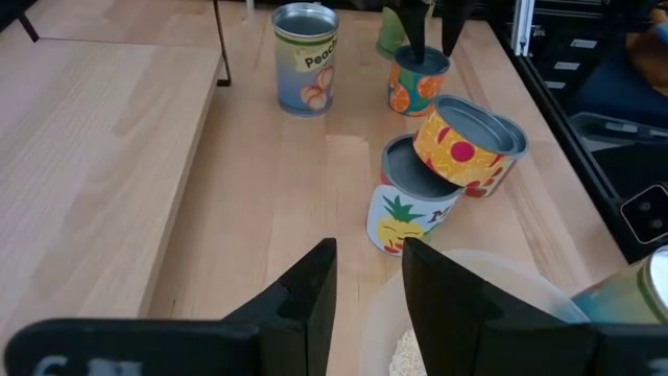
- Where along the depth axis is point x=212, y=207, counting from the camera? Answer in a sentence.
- That's 305 millimeters.
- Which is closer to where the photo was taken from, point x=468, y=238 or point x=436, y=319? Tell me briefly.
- Point x=436, y=319, I think.
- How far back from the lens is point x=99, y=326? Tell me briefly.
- Somewhere near 35 millimeters.
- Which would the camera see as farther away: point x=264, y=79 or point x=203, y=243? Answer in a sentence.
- I think point x=264, y=79.
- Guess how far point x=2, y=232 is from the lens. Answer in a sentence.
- The depth is 225 millimeters.
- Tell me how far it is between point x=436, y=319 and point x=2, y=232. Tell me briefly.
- Estimated: 289 millimeters.
